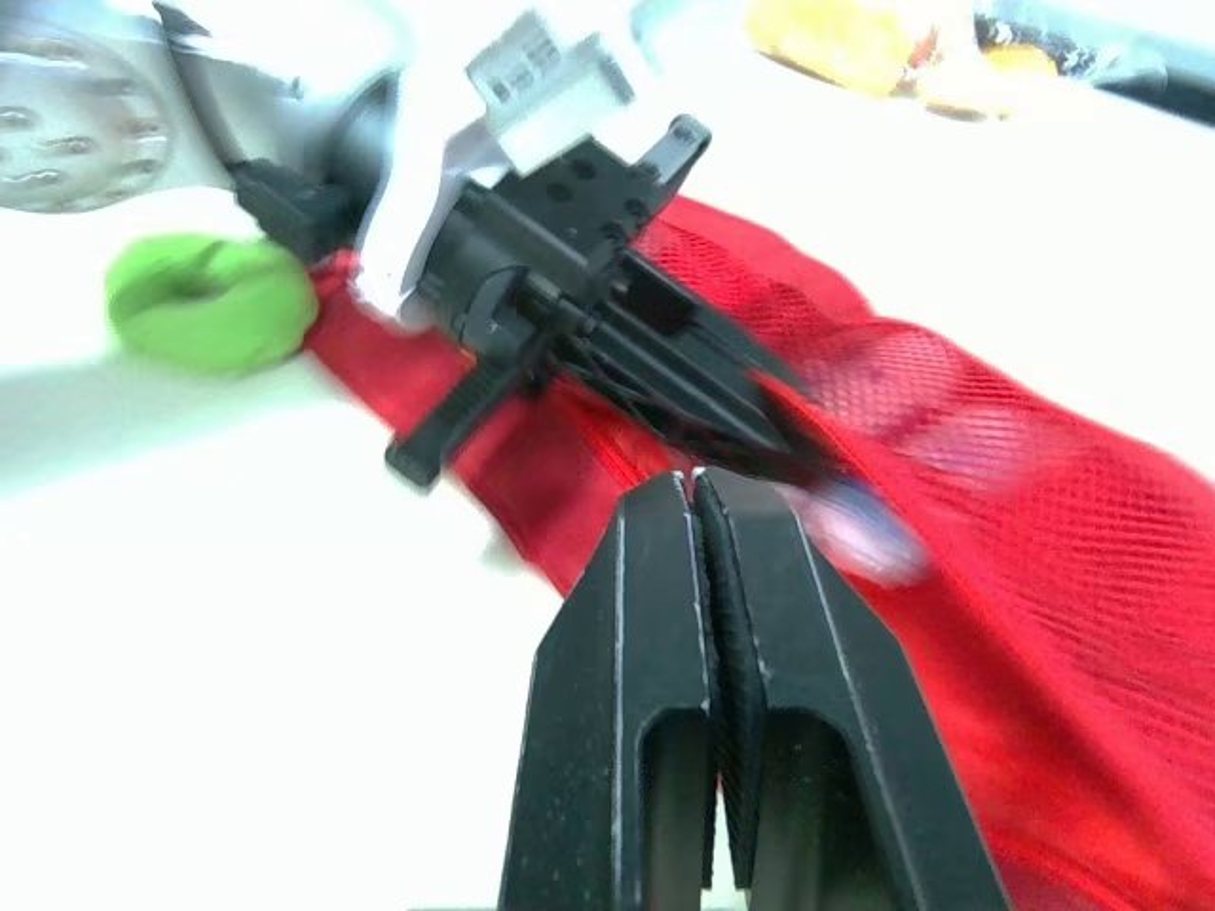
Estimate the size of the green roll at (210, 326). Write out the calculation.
Physical size ≈ 4.9 cm
Opposite edges: (210, 234), (210, 376)
Size in the image = 376 - 234 = 142 px
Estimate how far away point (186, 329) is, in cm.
23.1
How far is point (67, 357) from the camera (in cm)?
24.9
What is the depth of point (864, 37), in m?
0.500
